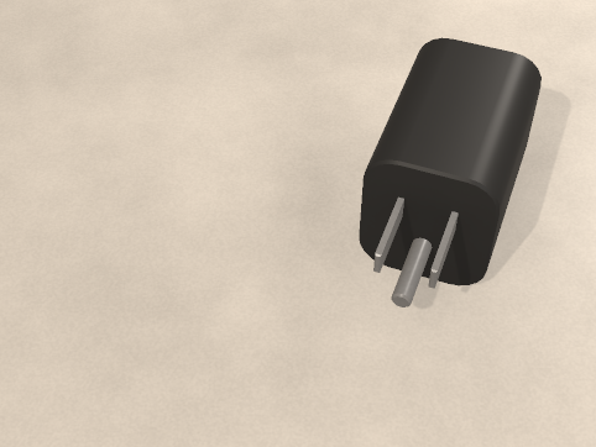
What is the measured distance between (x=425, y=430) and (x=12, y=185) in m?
0.130

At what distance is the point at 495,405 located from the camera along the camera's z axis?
0.779 ft

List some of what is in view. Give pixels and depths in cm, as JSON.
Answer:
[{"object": "plug", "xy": [448, 164], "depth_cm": 23.4}]

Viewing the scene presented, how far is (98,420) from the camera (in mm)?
234

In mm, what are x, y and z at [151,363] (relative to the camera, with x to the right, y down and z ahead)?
(-34, 33, 244)

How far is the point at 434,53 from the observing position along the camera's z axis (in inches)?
10.25

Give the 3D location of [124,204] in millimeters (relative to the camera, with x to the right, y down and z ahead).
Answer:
(-46, -5, 277)

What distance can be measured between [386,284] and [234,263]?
1.52 inches

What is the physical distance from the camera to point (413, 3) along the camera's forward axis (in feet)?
1.097

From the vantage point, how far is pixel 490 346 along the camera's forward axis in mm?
248

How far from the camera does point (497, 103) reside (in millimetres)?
248

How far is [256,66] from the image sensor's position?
314mm

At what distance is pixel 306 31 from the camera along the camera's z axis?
0.325 metres
